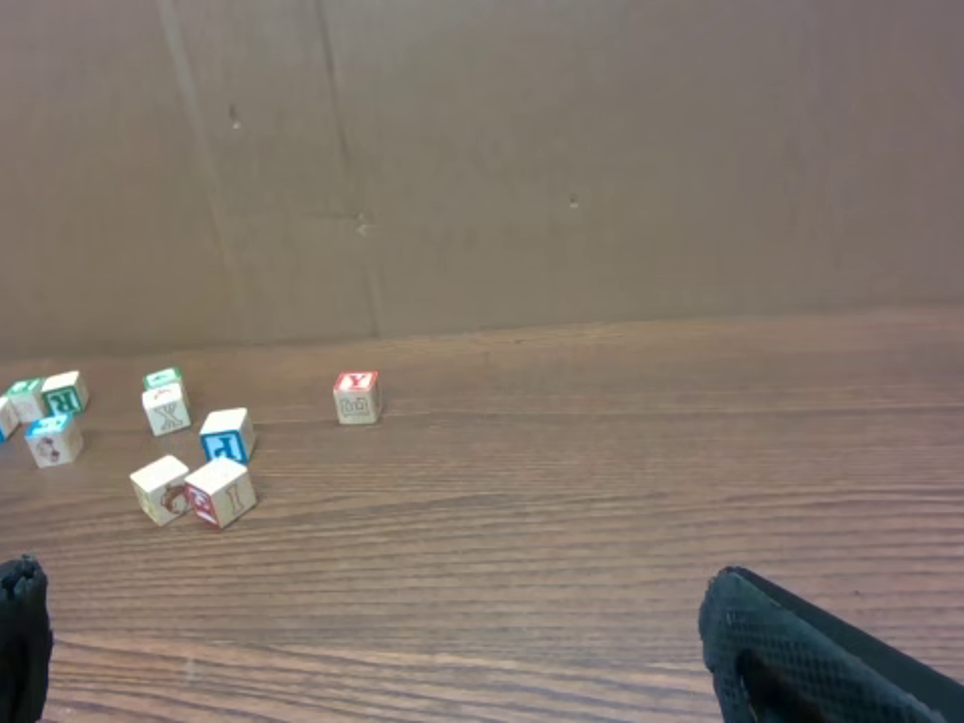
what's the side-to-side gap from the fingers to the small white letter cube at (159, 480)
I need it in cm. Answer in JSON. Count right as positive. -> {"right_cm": -15}
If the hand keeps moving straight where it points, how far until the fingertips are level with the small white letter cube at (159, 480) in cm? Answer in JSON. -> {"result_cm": 28}
